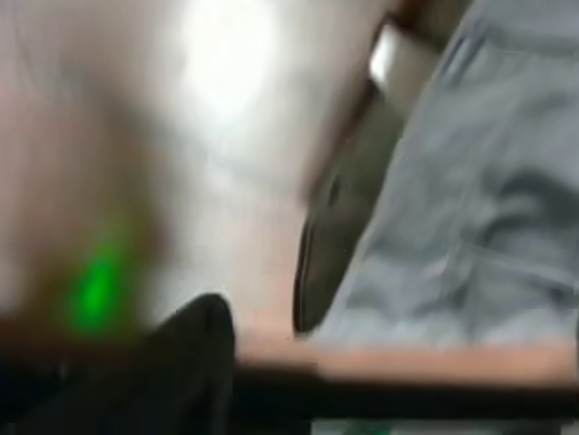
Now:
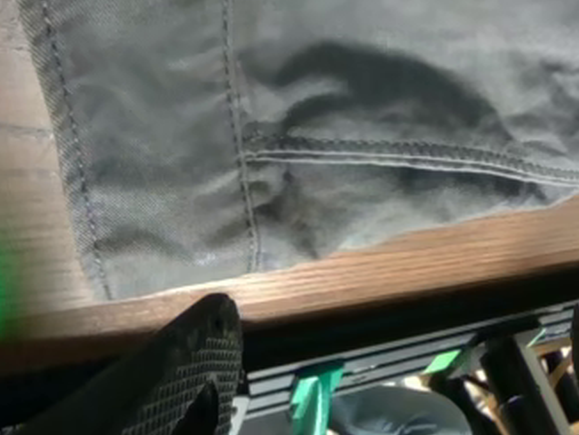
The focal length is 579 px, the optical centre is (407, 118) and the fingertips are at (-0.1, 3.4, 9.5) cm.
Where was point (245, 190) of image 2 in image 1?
[444, 276]
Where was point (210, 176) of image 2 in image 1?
[434, 260]
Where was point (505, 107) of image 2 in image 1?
out of view
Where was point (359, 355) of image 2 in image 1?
[404, 425]
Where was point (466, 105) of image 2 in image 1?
out of view
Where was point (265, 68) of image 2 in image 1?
[496, 182]
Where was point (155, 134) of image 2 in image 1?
[419, 221]
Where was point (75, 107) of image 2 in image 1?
[387, 196]
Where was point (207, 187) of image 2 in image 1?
[429, 269]
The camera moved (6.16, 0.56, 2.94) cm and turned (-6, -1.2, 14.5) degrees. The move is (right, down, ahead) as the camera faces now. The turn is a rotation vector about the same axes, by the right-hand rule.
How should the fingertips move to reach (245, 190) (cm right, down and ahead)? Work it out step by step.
Same point in image 1: (444, 276)
Lens distortion: small
With the camera's turn undone = (444, 276) rotated by (6, 1.2, -14.5) degrees = (485, 198)
Parallax in x = 485 - 245 = 240 px
Pixels from centre = 485 - 407 = 78 px
Depth = (focal length * move right - pixels from centre * move ahead) / parallax = (579 * 6.16 - 78 * 2.94) / 240 = (3566.64 - 229.32) / 240 = 3337.32 / 240 = 13.9 cm
Right of the camera = (x - centre x) * depth / focal length = (245 - 407) * 13.9 / 579 = -3.9 cm
Down from the camera = (y - centre y) * depth / focal length = (190 - 118) * 13.9 / 579 = 1.7 cm
Offset = (right, down, depth) - fingertips = (-3.9, 1.7, 13.9) - (-0.1, 3.4, 9.5) = (-3.8, -1.7, 4.4) cm
Between the fingers? no
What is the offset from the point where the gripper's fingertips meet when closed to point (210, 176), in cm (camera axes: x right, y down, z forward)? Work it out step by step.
Same point in image 1: (434, 260)
Lens distortion: small
With the camera's turn undone = (434, 260) rotated by (6, 1.2, -14.5) degrees = (472, 185)
Parallax in x = 472 - 210 = 262 px
Pixels from centre = 472 - 407 = 65 px
Depth = (focal length * move right - pixels from centre * move ahead) / parallax = (579 * 6.16 - 65 * 2.94) / 262 = (3566.64 - 191.1) / 262 = 3375.54 / 262 = 12.9 cm
Right of the camera = (x - centre x) * depth / focal length = (210 - 407) * 12.9 / 579 = -4.4 cm
Down from the camera = (y - centre y) * depth / focal length = (176 - 118) * 12.9 / 579 = 1.3 cm
Offset = (right, down, depth) - fingertips = (-4.4, 1.3, 12.9) - (-0.1, 3.4, 9.5) = (-4.3, -2.1, 3.4) cm
Between the fingers? no
